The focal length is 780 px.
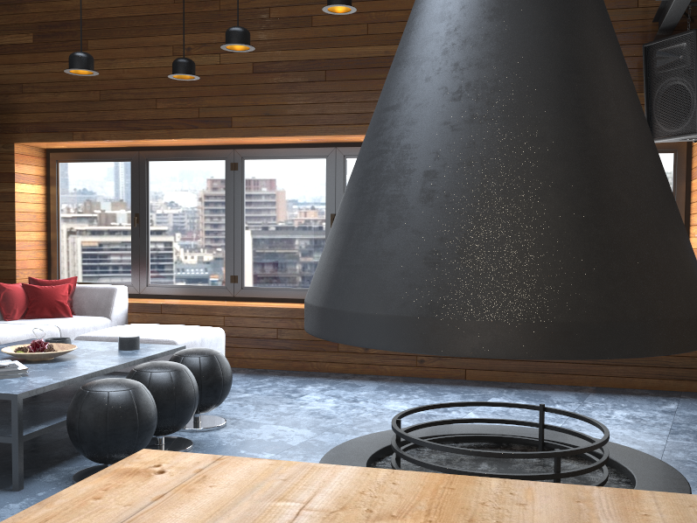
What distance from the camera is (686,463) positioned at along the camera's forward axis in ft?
12.7

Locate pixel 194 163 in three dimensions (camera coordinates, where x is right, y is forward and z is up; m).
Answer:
(-1.42, 7.21, 0.91)

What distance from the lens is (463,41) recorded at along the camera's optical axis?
2045mm

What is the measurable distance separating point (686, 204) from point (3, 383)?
5.06m

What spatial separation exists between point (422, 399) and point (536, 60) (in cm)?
373

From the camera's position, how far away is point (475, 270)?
1831mm

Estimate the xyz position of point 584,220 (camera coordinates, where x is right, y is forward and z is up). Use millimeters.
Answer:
(567, 1856, 98)

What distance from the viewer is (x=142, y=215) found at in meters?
7.34

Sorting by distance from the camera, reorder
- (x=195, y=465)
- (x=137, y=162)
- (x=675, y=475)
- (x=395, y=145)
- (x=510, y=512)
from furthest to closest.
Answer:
(x=137, y=162), (x=675, y=475), (x=395, y=145), (x=195, y=465), (x=510, y=512)

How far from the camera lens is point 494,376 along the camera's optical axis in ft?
20.0

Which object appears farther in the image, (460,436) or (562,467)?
(460,436)

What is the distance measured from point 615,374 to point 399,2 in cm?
336

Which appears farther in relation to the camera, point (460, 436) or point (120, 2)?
point (120, 2)

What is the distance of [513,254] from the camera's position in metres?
1.82

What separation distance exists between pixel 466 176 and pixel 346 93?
457cm

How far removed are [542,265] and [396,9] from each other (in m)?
4.84

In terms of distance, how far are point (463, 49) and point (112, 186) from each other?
5.97 m

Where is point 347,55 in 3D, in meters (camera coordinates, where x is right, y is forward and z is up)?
(-0.01, 6.32, 1.67)

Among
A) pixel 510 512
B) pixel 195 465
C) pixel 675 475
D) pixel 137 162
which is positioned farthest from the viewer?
pixel 137 162

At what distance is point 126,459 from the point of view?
1.40 metres

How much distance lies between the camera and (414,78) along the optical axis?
2.11 meters

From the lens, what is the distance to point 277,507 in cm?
115

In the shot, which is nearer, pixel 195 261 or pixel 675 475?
pixel 675 475
